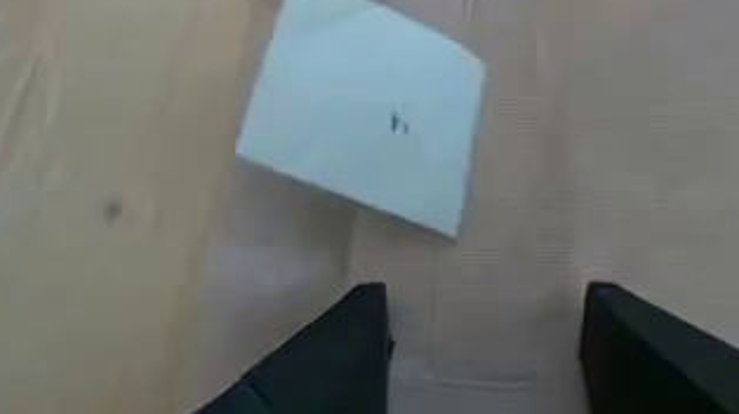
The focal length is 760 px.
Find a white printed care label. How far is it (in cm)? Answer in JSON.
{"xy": [363, 114], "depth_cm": 11.6}
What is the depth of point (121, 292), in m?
0.113
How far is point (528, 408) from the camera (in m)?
0.115
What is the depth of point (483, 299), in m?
0.117
